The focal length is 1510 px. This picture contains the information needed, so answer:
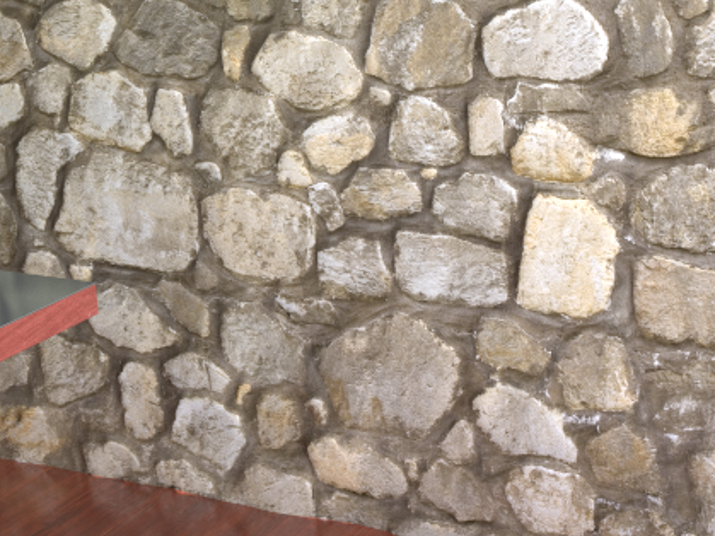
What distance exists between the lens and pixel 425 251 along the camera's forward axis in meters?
2.63

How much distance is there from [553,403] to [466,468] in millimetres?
228

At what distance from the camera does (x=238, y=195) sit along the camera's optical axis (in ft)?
9.09

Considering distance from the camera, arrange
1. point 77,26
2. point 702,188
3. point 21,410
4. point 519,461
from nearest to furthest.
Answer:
point 702,188
point 519,461
point 77,26
point 21,410

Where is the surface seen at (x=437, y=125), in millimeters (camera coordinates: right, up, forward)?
(136, 241, 2542)

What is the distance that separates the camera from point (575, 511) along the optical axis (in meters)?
2.62

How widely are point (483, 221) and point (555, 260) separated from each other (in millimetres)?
141

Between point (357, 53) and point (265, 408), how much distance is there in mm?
721

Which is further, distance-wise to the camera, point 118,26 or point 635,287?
point 118,26

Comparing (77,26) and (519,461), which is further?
(77,26)

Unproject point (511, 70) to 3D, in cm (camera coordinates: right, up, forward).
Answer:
(25, 32, 245)

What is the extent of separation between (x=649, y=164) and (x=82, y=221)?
1.16 metres

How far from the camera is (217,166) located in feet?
9.11

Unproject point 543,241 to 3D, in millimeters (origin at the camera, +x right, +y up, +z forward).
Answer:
(310, 44, 2503)

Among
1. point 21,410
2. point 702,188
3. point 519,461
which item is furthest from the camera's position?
point 21,410

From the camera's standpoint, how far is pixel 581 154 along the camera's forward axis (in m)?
2.43

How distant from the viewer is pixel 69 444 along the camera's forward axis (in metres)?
3.16

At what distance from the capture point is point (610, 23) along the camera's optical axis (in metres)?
2.35

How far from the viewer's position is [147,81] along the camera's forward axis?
2.80m

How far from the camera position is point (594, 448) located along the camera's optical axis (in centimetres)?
257

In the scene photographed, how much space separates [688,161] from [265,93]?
0.77m

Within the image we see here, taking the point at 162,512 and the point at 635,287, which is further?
the point at 162,512

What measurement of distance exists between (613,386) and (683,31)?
61 cm
